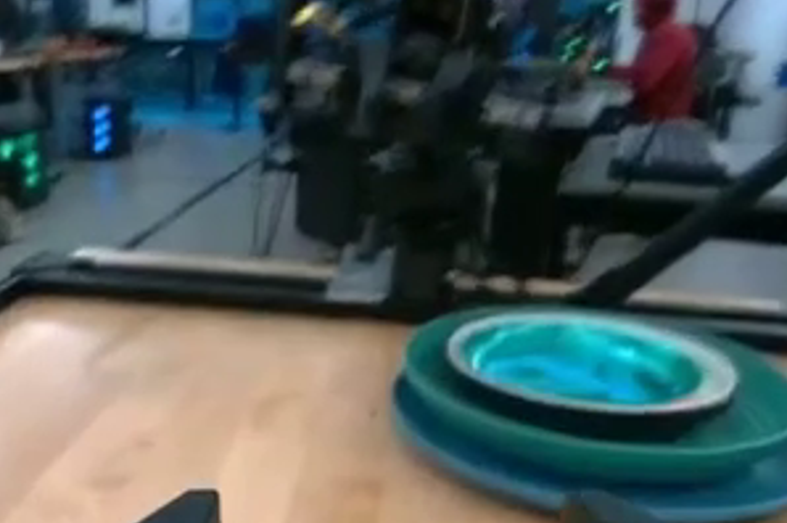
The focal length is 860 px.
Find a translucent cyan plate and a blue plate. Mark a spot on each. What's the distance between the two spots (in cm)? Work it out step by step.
Translucent cyan plate: pixel (579, 360), depth ≈ 61.0 cm
Blue plate: pixel (777, 484), depth ≈ 47.1 cm
Offset in the image plane ≈ 10.0 cm
Depth offset = 61.0 − 47.1 = 13.9 cm
Distance = √(offset in the image plane² + depth offset²) = √(10.0² + 13.9²) = 17.1 cm
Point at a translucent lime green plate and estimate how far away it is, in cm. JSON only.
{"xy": [695, 458], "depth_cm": 46.1}
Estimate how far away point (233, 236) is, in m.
4.407
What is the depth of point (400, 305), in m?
0.753
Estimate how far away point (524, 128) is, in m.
0.561
